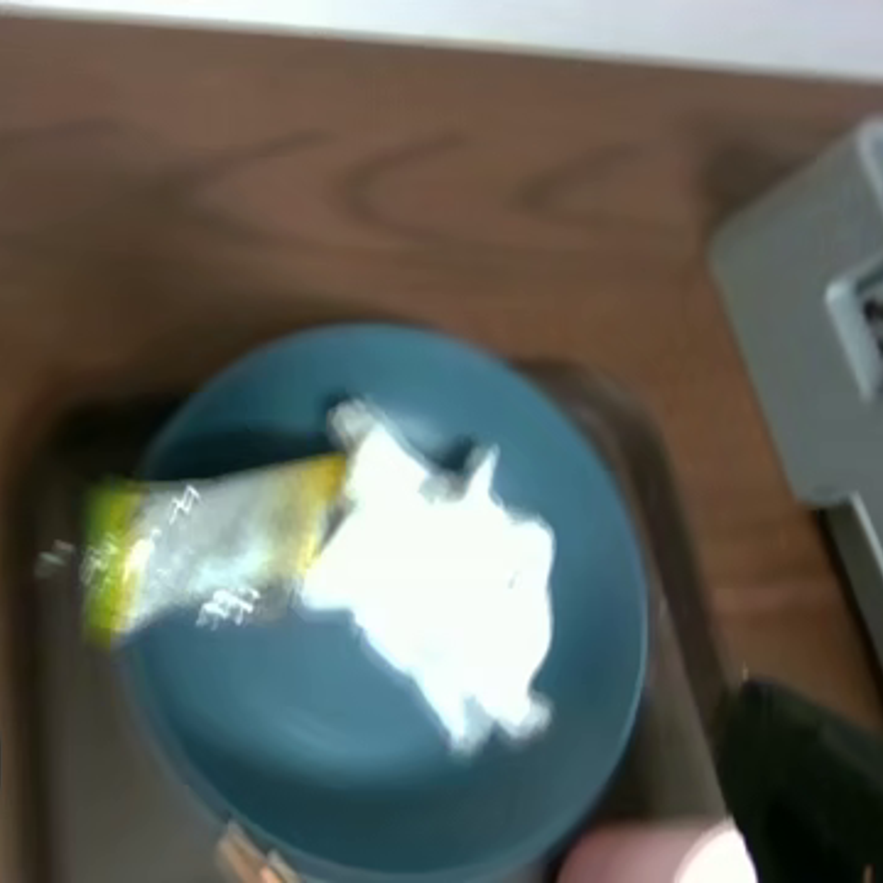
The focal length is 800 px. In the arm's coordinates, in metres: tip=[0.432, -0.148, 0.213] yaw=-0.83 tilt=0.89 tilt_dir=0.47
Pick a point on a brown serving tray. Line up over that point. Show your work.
Brown serving tray: pixel (126, 832)
Spot straight below the gripper: (171, 748)
Error right in the image ~ -0.008 m
Error up in the image ~ -0.027 m
Image right, in the arm's axes = (cos(yaw), sin(yaw)) = (cos(-0.83), sin(-0.83)) = (0.675, -0.738)
Image up, in the arm's axes = (-sin(yaw), cos(yaw)) = (0.738, 0.675)
Move = error right * image right + error up * image up = -0.008 * (0.675, -0.738) + (-0.027) * (0.738, 0.675) = (-0.025, -0.012) m
New position = tip + move = (0.432, -0.148) + (-0.025, -0.012) = (0.407, -0.160) m
Distance to move = sqrt((-0.025)**2 + (-0.012)**2) = 0.028 m
Lined up before moving (within 0.02 m)? 0.028 >= 0.02, so no
